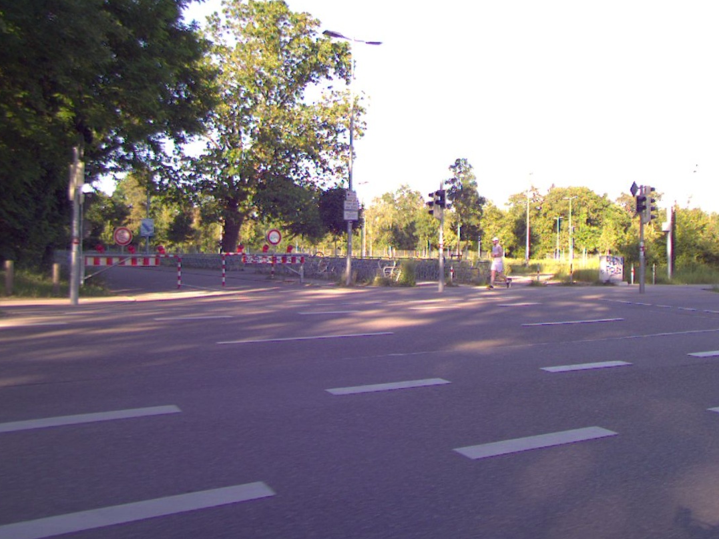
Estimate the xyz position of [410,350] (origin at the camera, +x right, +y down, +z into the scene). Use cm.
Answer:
(69, 105, 891)

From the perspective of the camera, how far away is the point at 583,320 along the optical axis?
12.8m

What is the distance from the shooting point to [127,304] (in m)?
14.1

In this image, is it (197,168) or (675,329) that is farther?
(197,168)

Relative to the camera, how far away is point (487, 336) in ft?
33.6

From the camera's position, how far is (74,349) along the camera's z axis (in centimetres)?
831

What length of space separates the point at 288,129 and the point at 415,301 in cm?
5006

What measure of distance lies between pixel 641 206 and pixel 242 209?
44340mm

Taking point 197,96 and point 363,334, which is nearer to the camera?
point 363,334

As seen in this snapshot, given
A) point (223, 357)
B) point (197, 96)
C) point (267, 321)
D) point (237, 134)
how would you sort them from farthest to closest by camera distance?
point (237, 134) > point (197, 96) > point (267, 321) > point (223, 357)

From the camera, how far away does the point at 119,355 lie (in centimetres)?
794

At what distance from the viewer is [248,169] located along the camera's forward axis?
195 feet

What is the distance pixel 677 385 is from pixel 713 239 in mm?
34027

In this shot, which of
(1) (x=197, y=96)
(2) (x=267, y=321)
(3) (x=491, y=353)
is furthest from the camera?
(1) (x=197, y=96)

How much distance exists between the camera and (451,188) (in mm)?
36834

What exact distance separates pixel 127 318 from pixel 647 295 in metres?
14.6

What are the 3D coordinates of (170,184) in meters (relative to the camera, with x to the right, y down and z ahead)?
(-18.70, -8.15, 65.65)

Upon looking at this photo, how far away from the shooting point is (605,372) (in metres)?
7.67

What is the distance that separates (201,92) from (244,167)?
3449 cm

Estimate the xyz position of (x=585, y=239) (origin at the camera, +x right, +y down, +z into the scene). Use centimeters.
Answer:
(2120, -273, 6100)

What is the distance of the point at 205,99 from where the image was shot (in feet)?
89.2

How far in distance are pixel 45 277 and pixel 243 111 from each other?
5117cm

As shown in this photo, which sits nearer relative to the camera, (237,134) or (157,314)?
(157,314)
